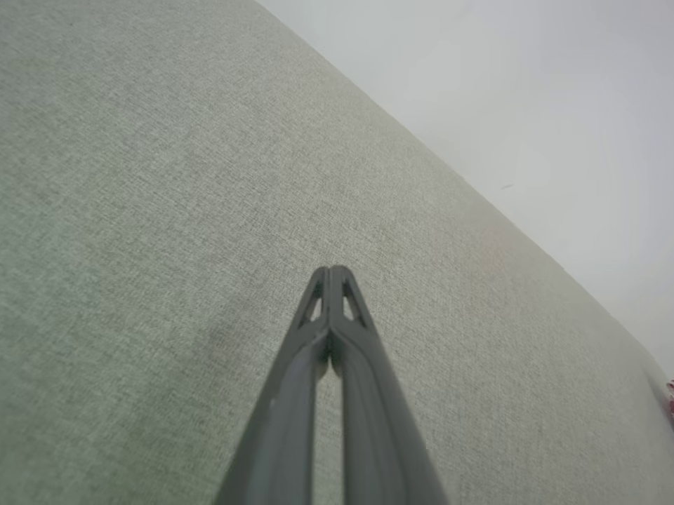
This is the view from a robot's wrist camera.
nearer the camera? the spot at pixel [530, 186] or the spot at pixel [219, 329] spot at pixel [219, 329]
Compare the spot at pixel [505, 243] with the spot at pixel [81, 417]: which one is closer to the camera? spot at pixel [81, 417]
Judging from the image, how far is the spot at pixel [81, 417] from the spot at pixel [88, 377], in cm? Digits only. 1.2
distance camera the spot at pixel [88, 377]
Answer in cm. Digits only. 10.2
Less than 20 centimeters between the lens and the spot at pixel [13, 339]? yes
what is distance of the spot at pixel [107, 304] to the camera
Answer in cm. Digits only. 11.4
